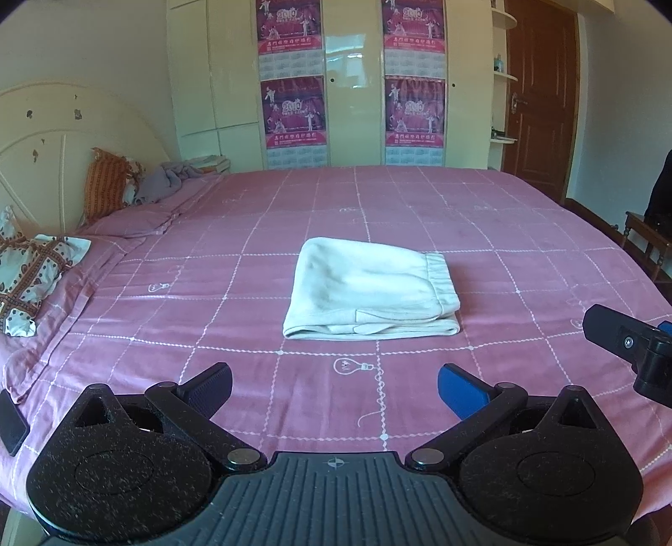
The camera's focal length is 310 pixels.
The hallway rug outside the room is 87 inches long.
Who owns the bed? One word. Unknown
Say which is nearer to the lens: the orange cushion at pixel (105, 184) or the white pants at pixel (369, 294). white pants
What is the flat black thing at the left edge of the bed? It looks like a mobile phone.
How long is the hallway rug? 87 inches
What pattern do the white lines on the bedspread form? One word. Grid
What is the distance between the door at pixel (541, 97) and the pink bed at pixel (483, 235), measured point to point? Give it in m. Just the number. 2.328
